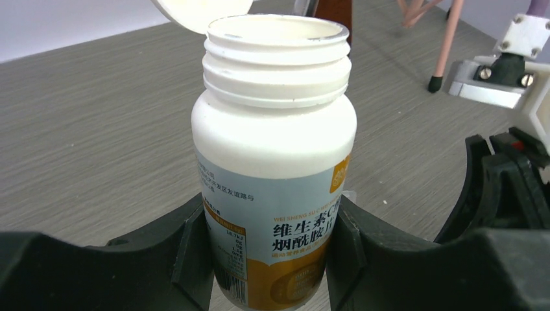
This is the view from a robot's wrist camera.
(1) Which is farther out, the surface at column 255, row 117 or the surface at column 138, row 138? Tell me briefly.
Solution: The farther one is the surface at column 138, row 138.
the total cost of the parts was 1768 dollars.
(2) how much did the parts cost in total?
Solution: the parts cost 1768 dollars in total.
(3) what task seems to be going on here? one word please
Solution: grasping
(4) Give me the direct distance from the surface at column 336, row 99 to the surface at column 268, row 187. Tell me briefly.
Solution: Close to 1.1 in.
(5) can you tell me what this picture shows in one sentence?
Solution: a black gripper is holding an uncapped white plastic bottle with a blue-grey and orange label above a grey wood-look surface.
